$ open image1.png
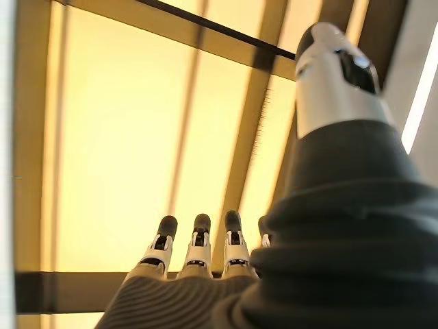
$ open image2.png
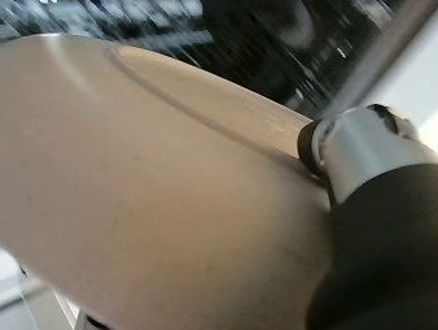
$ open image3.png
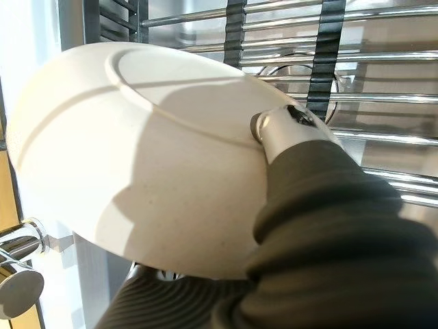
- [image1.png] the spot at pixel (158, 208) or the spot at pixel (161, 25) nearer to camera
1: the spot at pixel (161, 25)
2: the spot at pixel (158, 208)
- 1
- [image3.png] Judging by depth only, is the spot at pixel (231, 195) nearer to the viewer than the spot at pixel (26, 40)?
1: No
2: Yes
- 2
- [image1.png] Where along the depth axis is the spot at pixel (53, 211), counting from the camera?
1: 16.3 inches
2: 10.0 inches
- 1
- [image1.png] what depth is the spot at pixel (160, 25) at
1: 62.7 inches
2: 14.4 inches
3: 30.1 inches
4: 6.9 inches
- 2
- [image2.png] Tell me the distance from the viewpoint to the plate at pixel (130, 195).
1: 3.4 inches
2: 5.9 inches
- 1
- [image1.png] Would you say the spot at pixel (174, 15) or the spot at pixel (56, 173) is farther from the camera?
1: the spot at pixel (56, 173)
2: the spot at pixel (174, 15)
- 1
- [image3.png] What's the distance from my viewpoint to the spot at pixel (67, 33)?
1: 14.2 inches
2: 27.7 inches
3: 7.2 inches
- 3
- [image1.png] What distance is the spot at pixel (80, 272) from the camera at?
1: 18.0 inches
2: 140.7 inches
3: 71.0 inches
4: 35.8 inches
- 1
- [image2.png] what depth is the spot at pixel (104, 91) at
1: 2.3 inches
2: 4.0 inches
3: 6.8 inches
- 2
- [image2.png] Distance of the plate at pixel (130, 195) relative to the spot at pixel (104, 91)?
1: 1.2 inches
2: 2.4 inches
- 1
